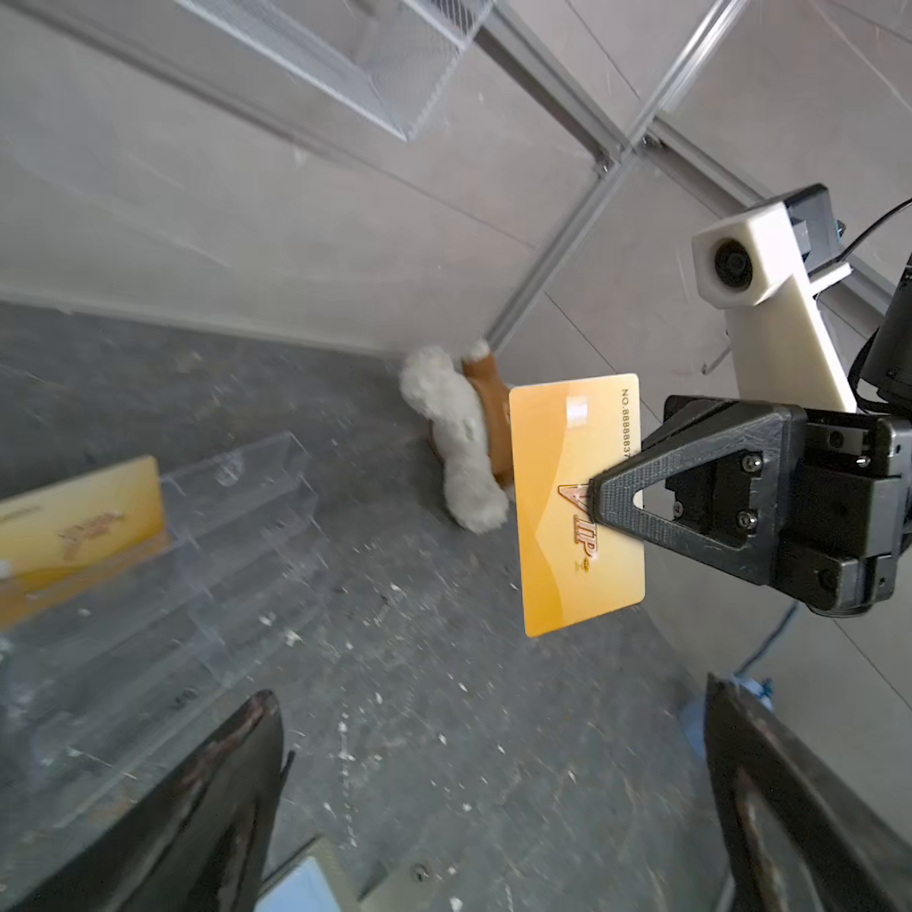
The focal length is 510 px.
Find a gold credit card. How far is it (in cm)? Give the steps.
Location: (574, 422)
Endpoints: (574, 381), (589, 618)
Size in the image = √((589 − 574)² + (618 − 381)²) = 237 px
Physical size ≈ 8.4 cm
Distance from the camera = focal length × physical size / size in the image = 510 × 8.4 / 237 = 18.1 cm
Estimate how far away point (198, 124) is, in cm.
46.7
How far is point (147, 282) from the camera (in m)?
0.53
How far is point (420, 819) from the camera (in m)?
0.36
